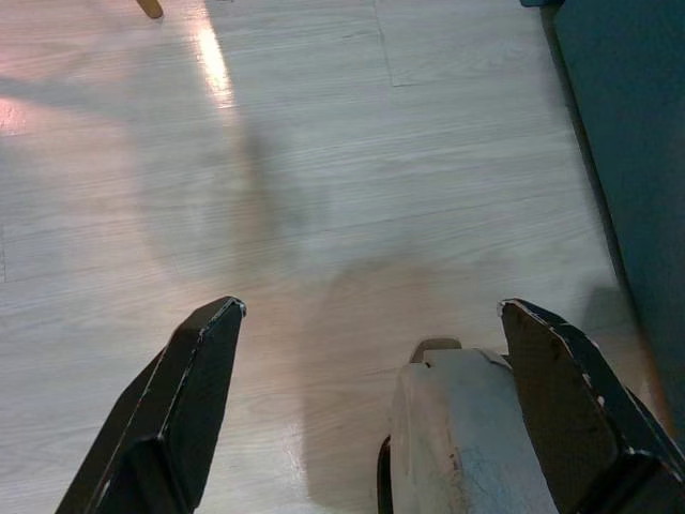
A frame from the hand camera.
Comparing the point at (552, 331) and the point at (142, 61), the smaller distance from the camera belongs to the point at (552, 331).
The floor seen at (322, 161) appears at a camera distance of 0.581 metres.
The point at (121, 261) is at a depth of 0.543 metres.
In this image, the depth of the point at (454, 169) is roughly 0.590 metres.
